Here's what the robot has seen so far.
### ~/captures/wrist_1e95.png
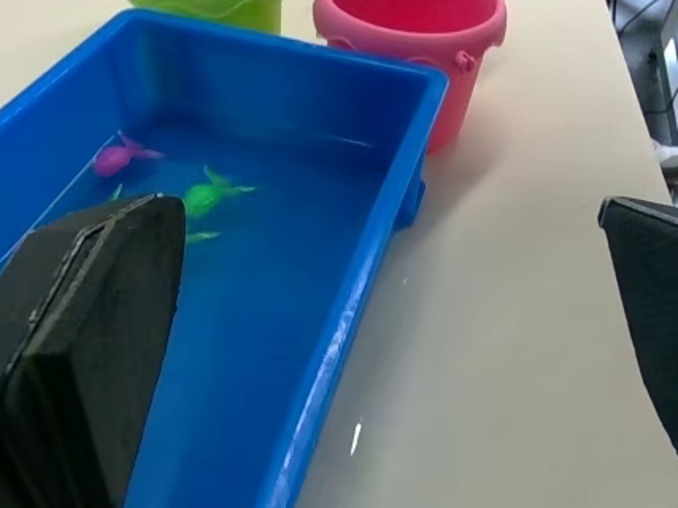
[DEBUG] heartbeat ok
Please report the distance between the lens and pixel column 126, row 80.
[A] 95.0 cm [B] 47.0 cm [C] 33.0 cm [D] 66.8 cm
[C] 33.0 cm
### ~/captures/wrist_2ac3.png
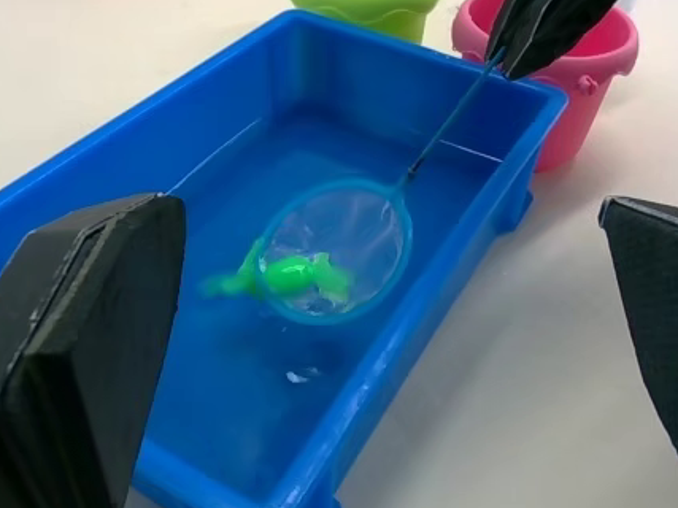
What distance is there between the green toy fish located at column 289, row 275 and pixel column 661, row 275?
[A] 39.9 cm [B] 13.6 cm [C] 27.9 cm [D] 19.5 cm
[D] 19.5 cm
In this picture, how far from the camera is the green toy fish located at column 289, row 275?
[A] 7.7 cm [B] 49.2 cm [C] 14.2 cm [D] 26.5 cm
[D] 26.5 cm
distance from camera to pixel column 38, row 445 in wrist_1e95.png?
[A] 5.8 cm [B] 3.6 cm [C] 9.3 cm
[A] 5.8 cm
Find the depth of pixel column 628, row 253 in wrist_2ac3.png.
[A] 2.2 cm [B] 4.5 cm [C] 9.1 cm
[C] 9.1 cm
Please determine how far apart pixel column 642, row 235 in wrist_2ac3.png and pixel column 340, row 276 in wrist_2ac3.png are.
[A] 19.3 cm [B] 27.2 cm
[A] 19.3 cm
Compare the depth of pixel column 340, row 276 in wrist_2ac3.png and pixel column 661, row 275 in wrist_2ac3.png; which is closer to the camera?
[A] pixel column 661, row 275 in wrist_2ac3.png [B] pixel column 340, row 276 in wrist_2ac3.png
[A] pixel column 661, row 275 in wrist_2ac3.png
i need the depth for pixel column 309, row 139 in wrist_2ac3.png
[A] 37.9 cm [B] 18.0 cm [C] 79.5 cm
[A] 37.9 cm
